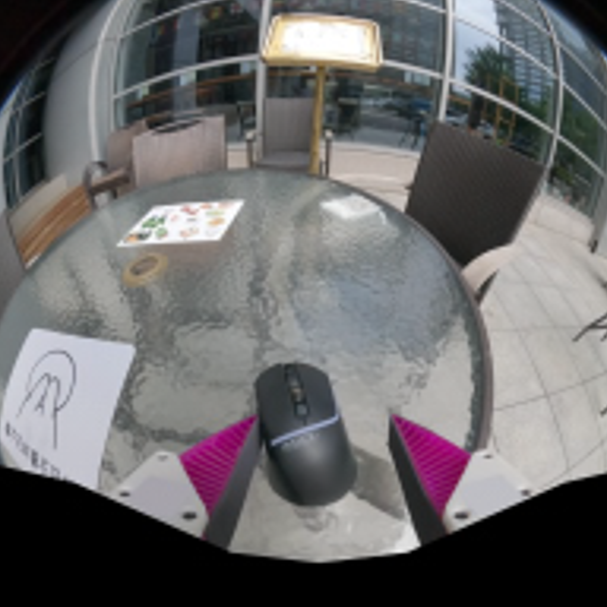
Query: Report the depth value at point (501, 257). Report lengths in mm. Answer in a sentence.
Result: The depth of point (501, 257) is 574 millimetres.
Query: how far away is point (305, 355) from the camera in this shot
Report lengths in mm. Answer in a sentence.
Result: Seen from the camera, point (305, 355) lies at a depth of 252 millimetres.
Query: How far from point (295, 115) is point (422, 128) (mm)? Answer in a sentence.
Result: Measured in 3D, the distance from point (422, 128) to point (295, 115) is 1431 millimetres.
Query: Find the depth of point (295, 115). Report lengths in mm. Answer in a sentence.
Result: The distance from the camera to point (295, 115) comes out to 1963 millimetres.
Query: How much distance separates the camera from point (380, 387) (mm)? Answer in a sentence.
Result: Point (380, 387) appears at a camera distance of 228 millimetres.
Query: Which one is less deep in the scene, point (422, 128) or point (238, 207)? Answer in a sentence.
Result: Looking at point (422, 128) and point (238, 207), the camera sits closer to point (238, 207).
